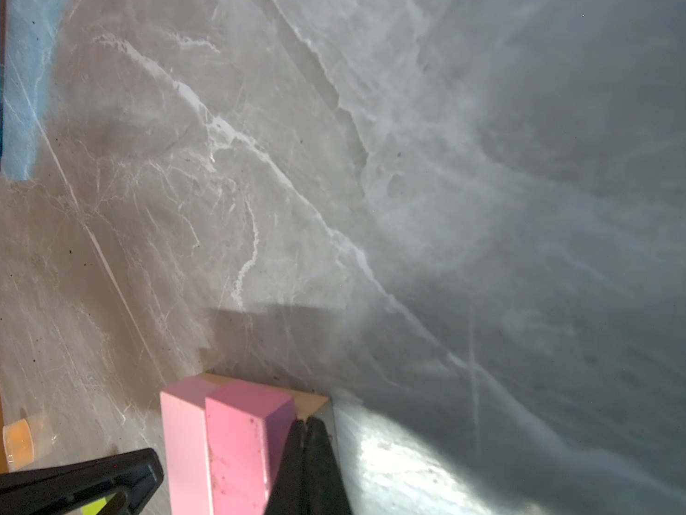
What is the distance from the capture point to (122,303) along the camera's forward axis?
0.613 ft

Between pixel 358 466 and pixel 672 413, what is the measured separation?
81 mm

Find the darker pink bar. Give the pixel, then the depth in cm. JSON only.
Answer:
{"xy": [240, 450], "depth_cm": 9.3}

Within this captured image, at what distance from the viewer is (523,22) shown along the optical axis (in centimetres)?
7.6

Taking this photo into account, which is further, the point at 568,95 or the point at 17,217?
the point at 17,217

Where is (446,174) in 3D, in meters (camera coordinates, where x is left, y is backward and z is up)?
(-0.027, -0.087, 0.021)

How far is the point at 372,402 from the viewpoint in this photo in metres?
0.104

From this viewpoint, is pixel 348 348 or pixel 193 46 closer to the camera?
pixel 348 348

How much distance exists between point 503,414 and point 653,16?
85 millimetres

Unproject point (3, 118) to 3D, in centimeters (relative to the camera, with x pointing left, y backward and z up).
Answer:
(35.3, -28.4, 13.6)

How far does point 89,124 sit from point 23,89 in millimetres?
145

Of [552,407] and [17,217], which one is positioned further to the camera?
[17,217]

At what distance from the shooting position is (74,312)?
230mm

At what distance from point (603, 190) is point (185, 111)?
152 mm

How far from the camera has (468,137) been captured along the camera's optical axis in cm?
8.4

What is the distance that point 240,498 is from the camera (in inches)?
3.71

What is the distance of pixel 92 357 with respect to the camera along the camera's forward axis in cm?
21.9

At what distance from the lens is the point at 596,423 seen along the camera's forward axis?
7.7 centimetres
